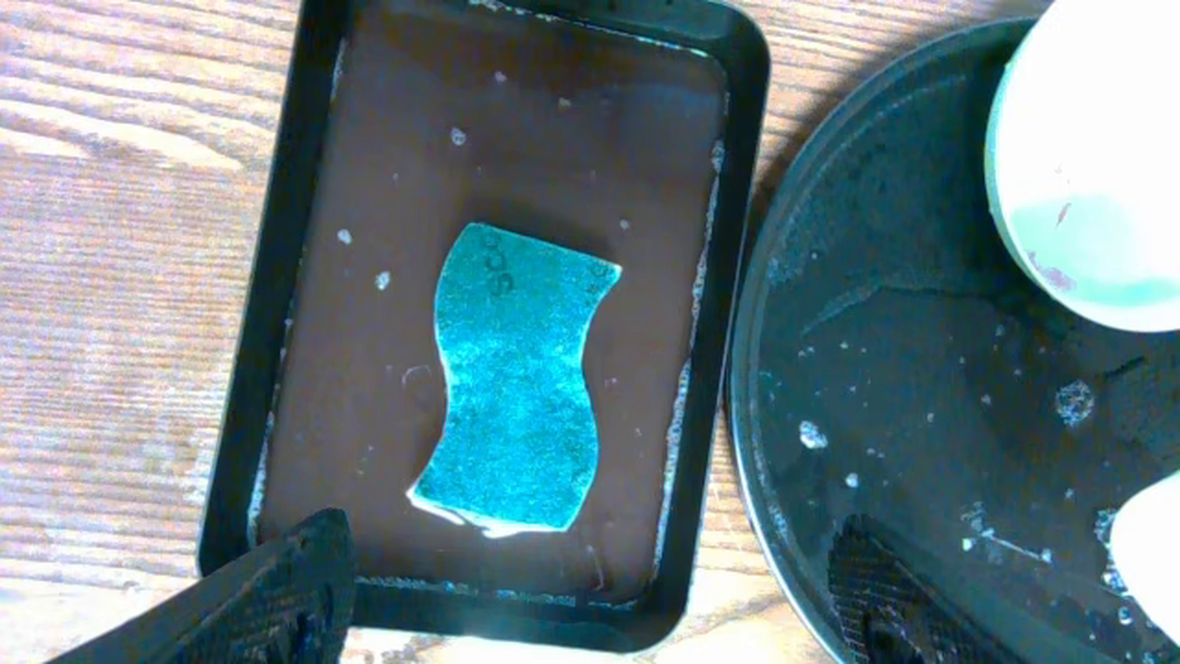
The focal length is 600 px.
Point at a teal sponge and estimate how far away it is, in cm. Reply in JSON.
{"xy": [517, 377], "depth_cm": 26.2}
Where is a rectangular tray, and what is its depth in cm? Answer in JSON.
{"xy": [277, 277], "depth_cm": 23.6}
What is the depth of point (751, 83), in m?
0.262
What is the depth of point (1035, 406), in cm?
30.2
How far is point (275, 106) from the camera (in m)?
0.258
